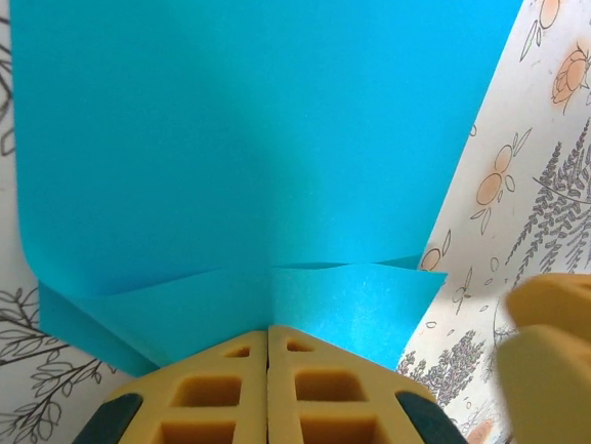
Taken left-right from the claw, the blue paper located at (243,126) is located 0.5 cm left.
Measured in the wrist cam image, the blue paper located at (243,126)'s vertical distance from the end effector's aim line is 5.3 cm up.
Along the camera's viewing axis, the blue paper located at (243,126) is 6.8 cm out.
